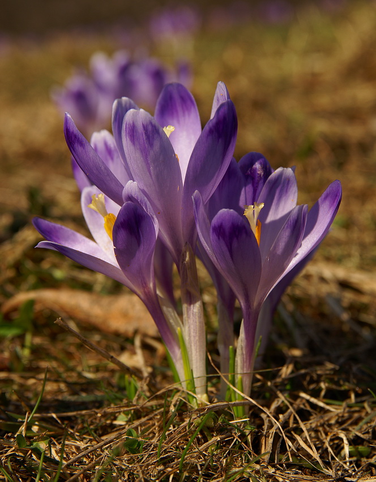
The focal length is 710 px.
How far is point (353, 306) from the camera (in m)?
0.394
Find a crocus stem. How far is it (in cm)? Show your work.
Location: (193, 319)
Opposite edges: (186, 244), (201, 396)
Size in pixels = sqrt((201 - 186)^2 + (396 - 244)^2) = 153 px
Physical size: about 5.7 cm
Depth = focal length * physical size / size in pixels = 710 * 5.7 / 153 = 26.5 cm
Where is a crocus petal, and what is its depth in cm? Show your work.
Location: (156, 173)
Opposite edges: (135, 111), (178, 263)
Size in pixels = sqrt((178 - 135)^2 + (263 - 111)^2) = 158 px
Physical size: about 5.4 cm
Depth = focal length * physical size / size in pixels = 710 * 5.4 / 158 = 24.3 cm
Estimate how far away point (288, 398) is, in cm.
29.2
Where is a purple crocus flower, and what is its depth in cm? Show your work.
Location: (150, 203)
Opposite edges: (169, 85), (198, 393)
Size in pixels = sqrt((198 - 169)^2 + (393 - 85)^2) = 309 px
Physical size: about 10.9 cm
Depth = focal length * physical size / size in pixels = 710 * 10.9 / 309 = 25.0 cm
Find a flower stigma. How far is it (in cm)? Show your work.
Location: (103, 212)
Opposite edges: (94, 194), (111, 240)
Size in pixels = sqrt((111 - 94)^2 + (240 - 194)^2) = 49 px
Physical size: about 1.8 cm
Depth = focal length * physical size / size in pixels = 710 * 1.8 / 49 = 26.1 cm
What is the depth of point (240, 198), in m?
0.265
